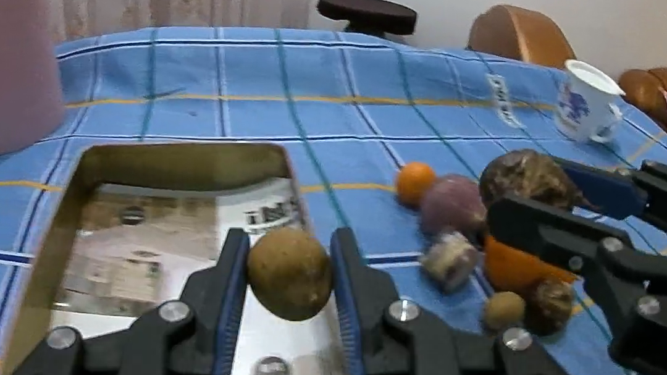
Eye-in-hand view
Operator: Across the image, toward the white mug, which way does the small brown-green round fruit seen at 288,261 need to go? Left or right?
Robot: Right.
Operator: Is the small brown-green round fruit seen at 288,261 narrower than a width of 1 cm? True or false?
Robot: False.
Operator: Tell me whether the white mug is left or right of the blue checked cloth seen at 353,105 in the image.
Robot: Right.
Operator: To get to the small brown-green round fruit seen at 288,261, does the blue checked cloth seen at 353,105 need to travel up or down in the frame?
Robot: Down.
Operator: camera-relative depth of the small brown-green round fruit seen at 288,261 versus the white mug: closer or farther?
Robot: Closer.
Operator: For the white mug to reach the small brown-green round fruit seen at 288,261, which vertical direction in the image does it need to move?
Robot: Down.
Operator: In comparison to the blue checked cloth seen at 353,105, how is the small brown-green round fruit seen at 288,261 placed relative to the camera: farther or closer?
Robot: Closer.
